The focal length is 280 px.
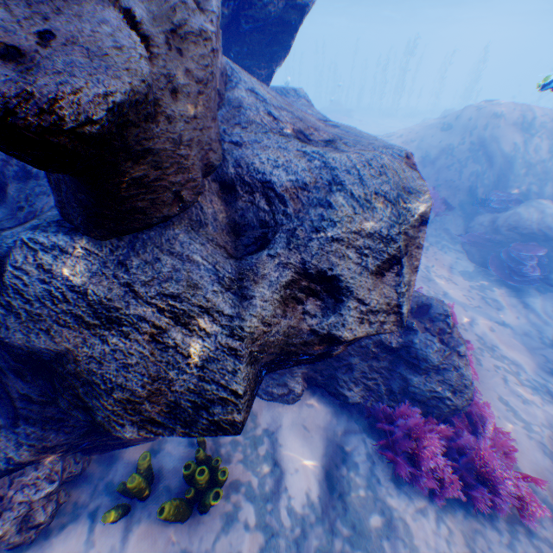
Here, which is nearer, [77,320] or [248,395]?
[77,320]

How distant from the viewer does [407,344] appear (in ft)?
12.9

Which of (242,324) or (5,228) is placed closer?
(242,324)

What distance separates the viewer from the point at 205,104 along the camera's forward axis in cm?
223

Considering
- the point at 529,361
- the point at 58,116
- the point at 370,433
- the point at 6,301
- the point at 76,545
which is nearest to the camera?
the point at 58,116

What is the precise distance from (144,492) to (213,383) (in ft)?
6.40

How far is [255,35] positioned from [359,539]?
7738 mm

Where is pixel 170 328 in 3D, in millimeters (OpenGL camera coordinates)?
(-738, -364, -1927)

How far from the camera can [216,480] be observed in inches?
114

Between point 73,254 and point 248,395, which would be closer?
point 73,254

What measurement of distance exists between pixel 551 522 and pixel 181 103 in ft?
19.6

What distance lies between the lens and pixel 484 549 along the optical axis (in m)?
3.06

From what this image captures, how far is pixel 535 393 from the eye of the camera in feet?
16.7

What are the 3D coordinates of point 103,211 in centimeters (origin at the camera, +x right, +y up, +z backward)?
(-104, 39, -166)

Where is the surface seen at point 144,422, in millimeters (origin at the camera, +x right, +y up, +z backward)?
(-915, -1011, -1921)

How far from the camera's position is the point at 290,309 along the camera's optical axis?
2.25 metres

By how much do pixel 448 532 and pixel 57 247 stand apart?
4779mm

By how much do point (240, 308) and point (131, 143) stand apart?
1.22 meters

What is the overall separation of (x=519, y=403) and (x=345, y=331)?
4.78 m

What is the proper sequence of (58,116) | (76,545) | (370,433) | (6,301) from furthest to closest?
(370,433) → (76,545) → (6,301) → (58,116)

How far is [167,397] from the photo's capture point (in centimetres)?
192

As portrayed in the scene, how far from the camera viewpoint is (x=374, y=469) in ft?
11.7

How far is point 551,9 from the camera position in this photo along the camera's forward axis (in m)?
39.6
